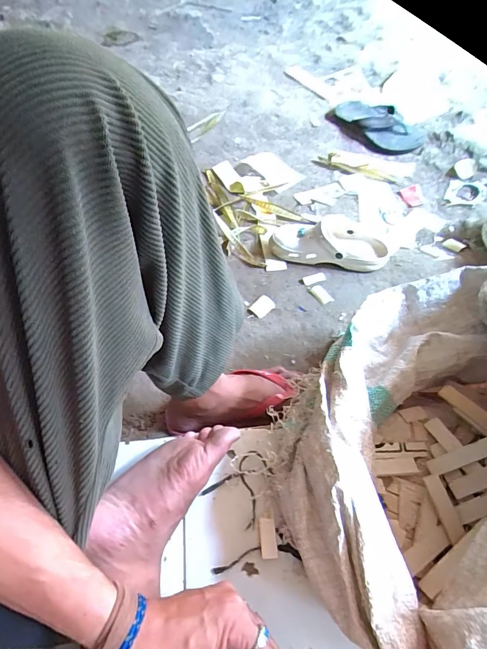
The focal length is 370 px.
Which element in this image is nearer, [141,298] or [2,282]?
[2,282]

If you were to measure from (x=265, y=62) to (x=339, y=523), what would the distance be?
4.320ft

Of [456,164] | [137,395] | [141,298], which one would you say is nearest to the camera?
[141,298]

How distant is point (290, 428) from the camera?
1.524ft

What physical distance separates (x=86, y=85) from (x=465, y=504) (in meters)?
0.503

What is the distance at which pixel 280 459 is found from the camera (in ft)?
1.464

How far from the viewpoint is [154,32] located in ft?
4.384

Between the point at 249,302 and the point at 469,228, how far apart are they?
514 mm

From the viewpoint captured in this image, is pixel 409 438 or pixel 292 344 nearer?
pixel 409 438

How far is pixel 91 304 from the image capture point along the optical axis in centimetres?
21.8

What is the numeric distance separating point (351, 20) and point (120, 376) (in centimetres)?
149.1

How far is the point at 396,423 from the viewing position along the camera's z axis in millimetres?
483

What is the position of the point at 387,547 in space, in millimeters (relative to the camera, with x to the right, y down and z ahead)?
(127, 197, 328)

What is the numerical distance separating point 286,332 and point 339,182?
45.1 cm

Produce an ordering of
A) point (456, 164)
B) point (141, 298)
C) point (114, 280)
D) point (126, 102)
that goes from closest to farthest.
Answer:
point (126, 102) → point (114, 280) → point (141, 298) → point (456, 164)

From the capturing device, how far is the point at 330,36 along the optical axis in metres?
1.242

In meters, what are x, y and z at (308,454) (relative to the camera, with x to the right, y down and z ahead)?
(0.068, 0.137, 0.393)

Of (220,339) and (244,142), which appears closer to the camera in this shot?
(220,339)

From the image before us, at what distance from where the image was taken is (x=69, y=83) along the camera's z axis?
17.1 centimetres

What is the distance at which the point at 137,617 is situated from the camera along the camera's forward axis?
27.7 cm

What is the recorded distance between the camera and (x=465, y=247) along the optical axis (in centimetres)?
78.3

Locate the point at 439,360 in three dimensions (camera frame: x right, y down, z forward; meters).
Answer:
(0.247, 0.045, 0.468)

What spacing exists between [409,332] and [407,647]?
1.218 ft
